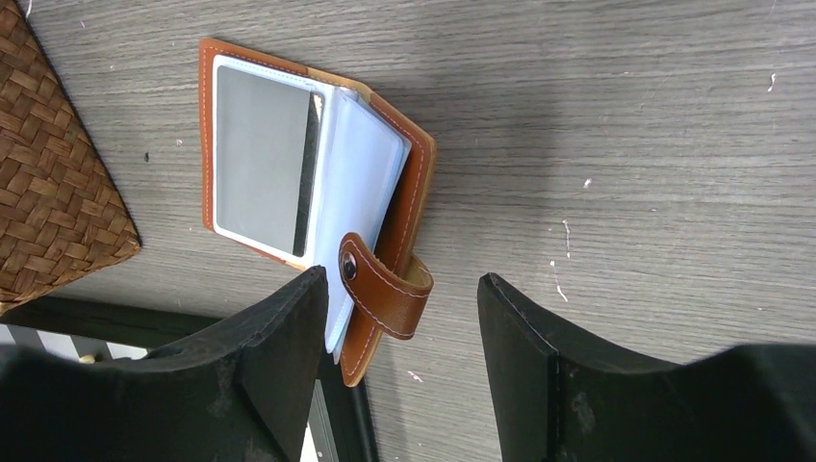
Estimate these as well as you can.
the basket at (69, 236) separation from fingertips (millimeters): 207
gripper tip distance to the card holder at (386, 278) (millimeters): 16
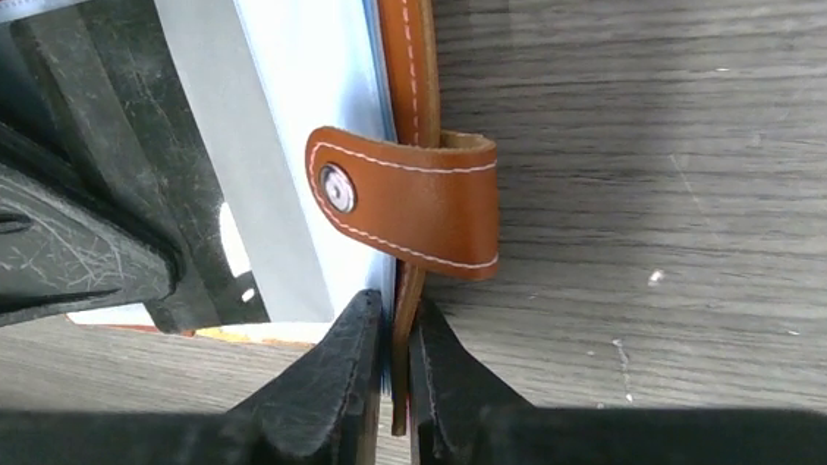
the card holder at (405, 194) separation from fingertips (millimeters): 53
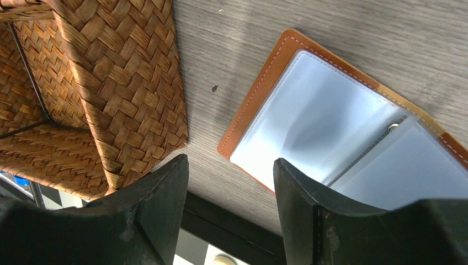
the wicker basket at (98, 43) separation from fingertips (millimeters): 95
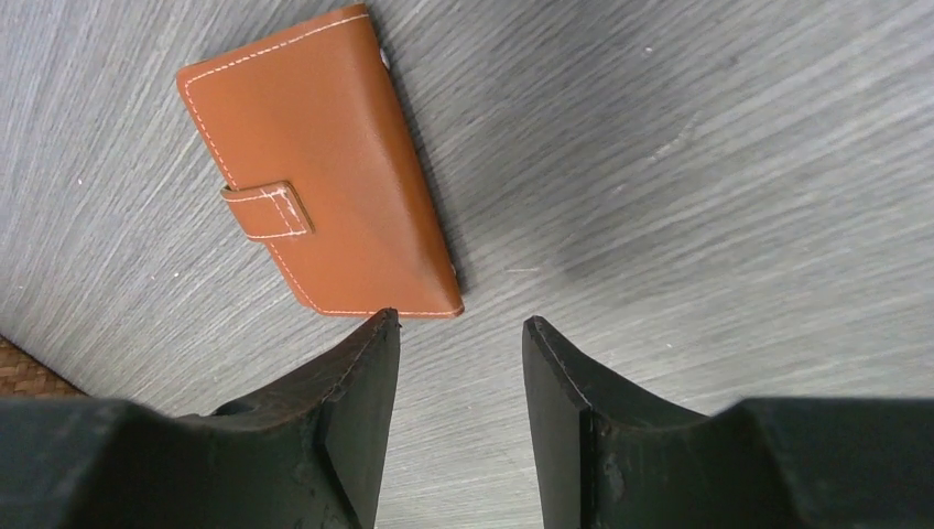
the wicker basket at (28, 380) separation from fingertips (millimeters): 415
